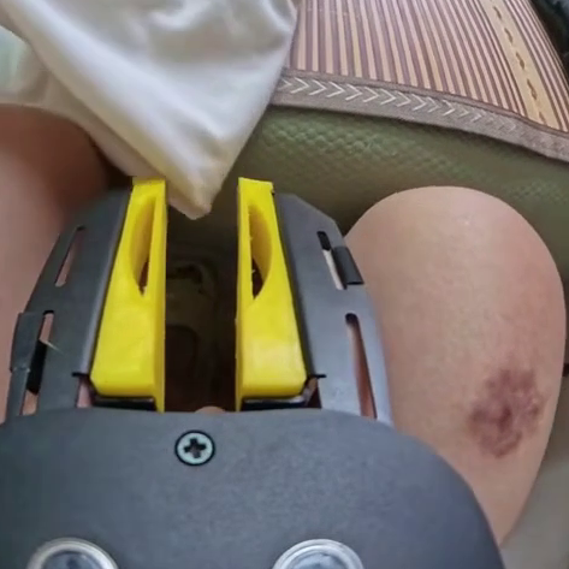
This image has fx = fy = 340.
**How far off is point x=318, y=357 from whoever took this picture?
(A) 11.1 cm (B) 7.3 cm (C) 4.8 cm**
(B)

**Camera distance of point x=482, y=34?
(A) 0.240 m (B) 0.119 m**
(A)

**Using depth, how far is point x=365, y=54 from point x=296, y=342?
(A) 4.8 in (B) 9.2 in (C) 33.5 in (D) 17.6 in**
(B)

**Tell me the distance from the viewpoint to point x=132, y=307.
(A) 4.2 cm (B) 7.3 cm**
(B)

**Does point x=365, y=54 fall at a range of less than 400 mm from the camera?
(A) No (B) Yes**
(B)

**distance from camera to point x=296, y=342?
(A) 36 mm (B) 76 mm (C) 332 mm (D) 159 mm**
(B)

